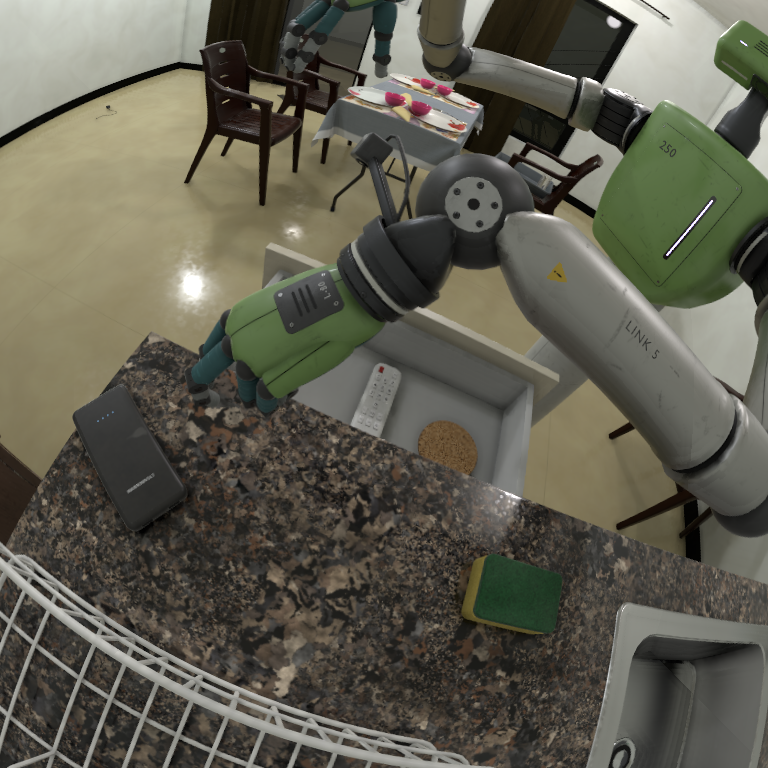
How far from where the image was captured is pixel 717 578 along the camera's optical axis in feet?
1.418

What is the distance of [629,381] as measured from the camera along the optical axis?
0.202 metres

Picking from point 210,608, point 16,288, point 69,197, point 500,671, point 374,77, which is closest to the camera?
point 210,608

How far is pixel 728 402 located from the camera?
0.191 meters

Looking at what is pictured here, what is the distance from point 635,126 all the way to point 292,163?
2311mm

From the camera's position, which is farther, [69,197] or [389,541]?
[69,197]

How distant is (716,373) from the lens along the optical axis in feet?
6.050

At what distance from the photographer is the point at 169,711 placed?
21.0cm

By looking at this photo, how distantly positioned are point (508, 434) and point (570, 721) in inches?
17.12

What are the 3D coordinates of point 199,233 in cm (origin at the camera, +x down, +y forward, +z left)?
(-77.6, 178.2, 95.1)

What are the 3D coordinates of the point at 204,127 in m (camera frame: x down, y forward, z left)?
(-2.057, 2.471, 1.439)

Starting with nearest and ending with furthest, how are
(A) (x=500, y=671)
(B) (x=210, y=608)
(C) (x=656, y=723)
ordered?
(B) (x=210, y=608), (A) (x=500, y=671), (C) (x=656, y=723)

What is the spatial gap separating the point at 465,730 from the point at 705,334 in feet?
9.288

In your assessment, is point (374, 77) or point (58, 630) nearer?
point (58, 630)

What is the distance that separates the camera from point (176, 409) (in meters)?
0.361

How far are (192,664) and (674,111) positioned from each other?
913 mm

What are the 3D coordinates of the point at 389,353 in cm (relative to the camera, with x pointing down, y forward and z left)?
(-5.1, 65.6, -0.9)

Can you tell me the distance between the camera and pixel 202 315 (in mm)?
1520

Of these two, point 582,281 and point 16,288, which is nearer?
point 582,281

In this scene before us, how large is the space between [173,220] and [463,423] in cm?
195.0

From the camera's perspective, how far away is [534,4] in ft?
6.952

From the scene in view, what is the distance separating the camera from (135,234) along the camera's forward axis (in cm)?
166.1

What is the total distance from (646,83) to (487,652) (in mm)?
4340
